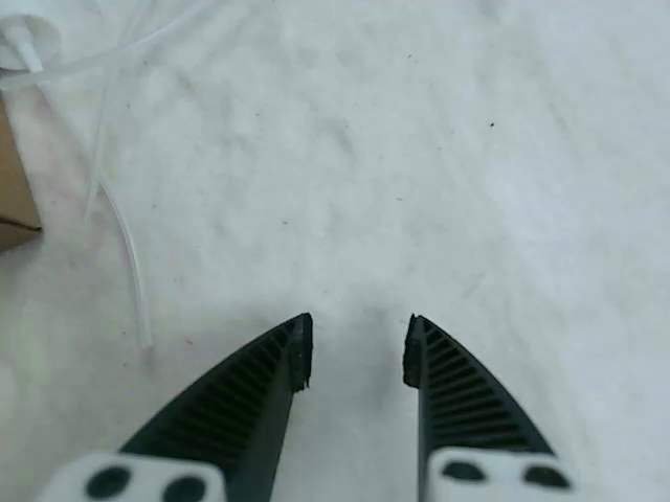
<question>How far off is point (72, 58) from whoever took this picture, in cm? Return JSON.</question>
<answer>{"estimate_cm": 19.6}</answer>
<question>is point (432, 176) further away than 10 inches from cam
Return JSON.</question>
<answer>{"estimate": false}</answer>
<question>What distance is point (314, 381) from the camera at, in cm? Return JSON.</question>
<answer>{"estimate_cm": 18.3}</answer>
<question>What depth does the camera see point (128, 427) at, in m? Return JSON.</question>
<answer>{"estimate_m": 0.177}</answer>
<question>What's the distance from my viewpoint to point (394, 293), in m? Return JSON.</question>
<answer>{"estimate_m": 0.189}</answer>
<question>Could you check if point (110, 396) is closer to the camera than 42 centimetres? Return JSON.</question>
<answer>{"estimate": true}</answer>
